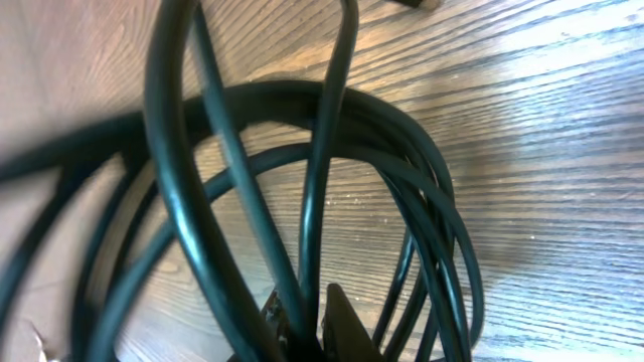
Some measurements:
Query: Which one is closer up, the surface at (627, 81) or the surface at (25, 117)?
Result: surface at (627, 81)
Query: Estimate depth: the surface at (580, 167). I need it in m. A rough figure will do. Number only.
Result: 0.12
Query: Looking at this photo, what's the depth of the surface at (49, 269) in m? A rough figure will do. Number only.
Result: 0.64
Query: How far away does the surface at (61, 315) sit from the point where this was shot in m? A rough figure will do. Number only.
Result: 0.65
Query: Estimate depth: the surface at (489, 258). I need it in m. A rough figure will do. Number only.
Result: 0.15
Query: How far is the surface at (604, 332) from where the picture was taken in m? A rough figure will do. Number only.
Result: 0.13
